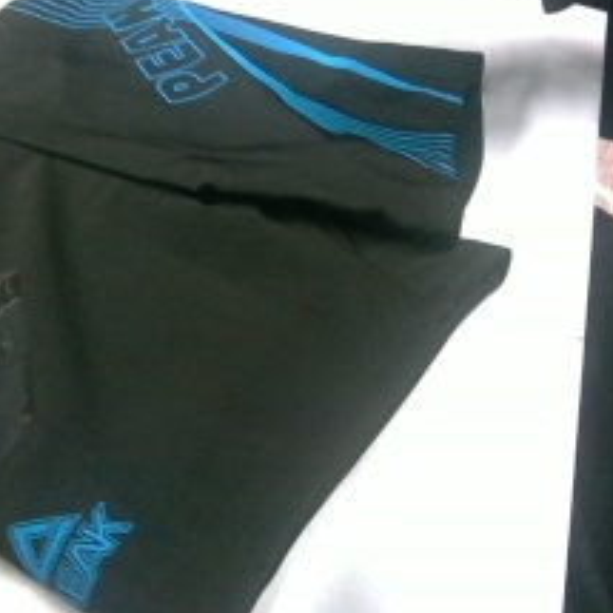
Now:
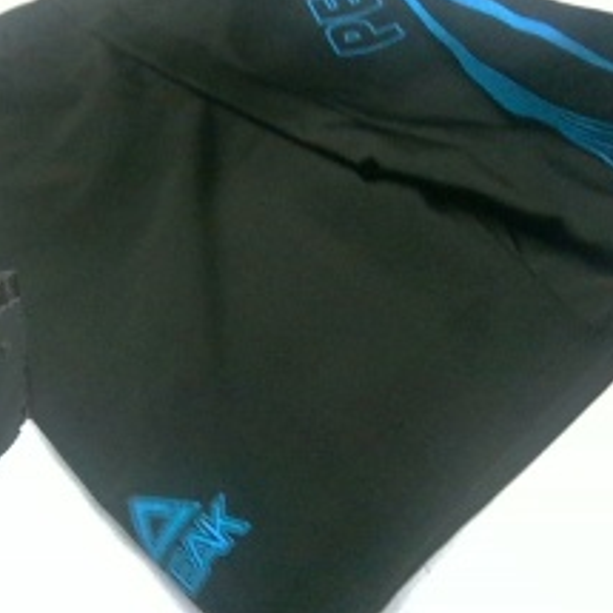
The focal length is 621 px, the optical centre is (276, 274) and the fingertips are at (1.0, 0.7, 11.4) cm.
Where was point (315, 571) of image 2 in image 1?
[201, 553]
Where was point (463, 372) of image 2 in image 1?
[317, 355]
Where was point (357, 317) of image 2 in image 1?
[214, 324]
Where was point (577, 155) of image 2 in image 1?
[390, 158]
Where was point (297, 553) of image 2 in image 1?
[182, 540]
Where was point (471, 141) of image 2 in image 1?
[297, 158]
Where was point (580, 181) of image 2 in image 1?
[395, 179]
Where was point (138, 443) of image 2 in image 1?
[11, 474]
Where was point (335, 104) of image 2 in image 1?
[169, 144]
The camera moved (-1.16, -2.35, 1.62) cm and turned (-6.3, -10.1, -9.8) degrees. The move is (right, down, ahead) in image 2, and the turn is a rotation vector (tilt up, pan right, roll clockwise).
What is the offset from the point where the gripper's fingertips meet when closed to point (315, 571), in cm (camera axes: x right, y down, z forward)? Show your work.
Same point in image 1: (201, 553)
Lens distortion: small
Corrected for the turn = (201, 553) rotated by (6.3, 10.1, 9.8) degrees = (273, 465)
Disparity in y = 465 - 571 = -106 px
Pixels from centre = 465 - 274 = 191 px
Depth = (focal length × move down - pixels from centre × move ahead) / disparity = (621 × (-2.35) - 191 × 1.62) / (-106) = (-1459.35 - 309.42) / (-106) = -1768.77 / (-106) = 16.7 cm
Right of the camera = (x - centre x) × depth / focal length = (315 - 276) × 16.7 / 621 = 1.0 cm
Down from the camera = (y - centre y) × depth / focal length = (571 - 274) × 16.7 / 621 = 8.0 cm
Offset = (right, down, depth) - fingertips = (1.0, 8.0, 16.7) - (1.0, 0.7, 11.4) = (0.0, 7.3, 5.3) cm
Would the fingertips close on that exact spot? no
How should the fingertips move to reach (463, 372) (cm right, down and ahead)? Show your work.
Same point in image 1: (317, 355)
Lens distortion: small
Corrected for the turn = (317, 355) rotated by (6.3, 10.1, 9.8) degrees = (419, 303)
Disparity in y = 303 - 372 = -69 px
Pixels from centre = 303 - 274 = 29 px
Depth = (focal length × move down - pixels from centre × move ahead) / disparity = (621 × (-2.35) - 29 × 1.62) / (-69) = (-1459.35 - 46.98) / (-69) = -1506.33 / (-69) = 21.8 cm
Right of the camera = (x - centre x) × depth / focal length = (463 - 276) × 21.8 / 621 = 6.6 cm
Down from the camera = (y - centre y) × depth / focal length = (372 - 274) × 21.8 / 621 = 3.4 cm
Offset = (right, down, depth) - fingertips = (6.6, 3.4, 21.8) - (1.0, 0.7, 11.4) = (5.6, 2.7, 10.4) cm
Would the fingertips close on that exact spot? no
